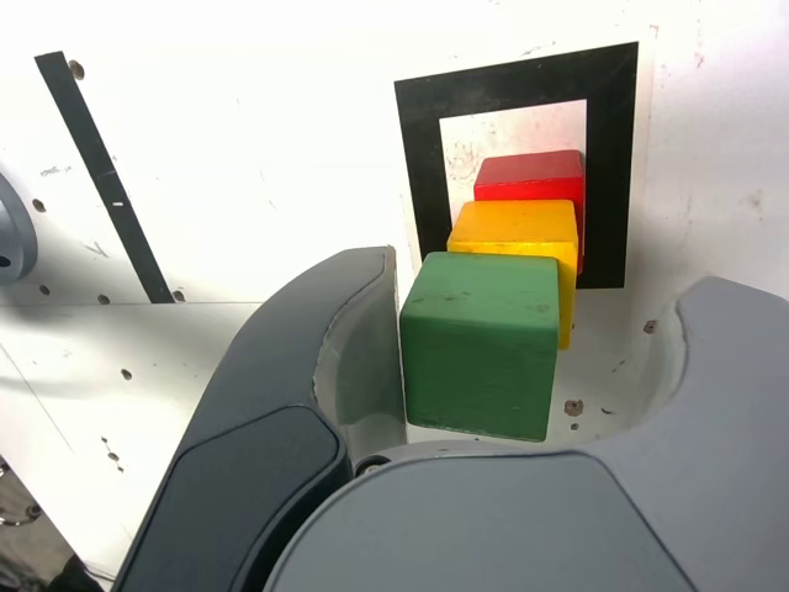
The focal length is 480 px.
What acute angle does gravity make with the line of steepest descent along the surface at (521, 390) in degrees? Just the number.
83

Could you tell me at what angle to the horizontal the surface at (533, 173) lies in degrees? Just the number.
87

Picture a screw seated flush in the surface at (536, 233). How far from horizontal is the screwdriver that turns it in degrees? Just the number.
1

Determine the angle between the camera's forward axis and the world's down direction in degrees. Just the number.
33

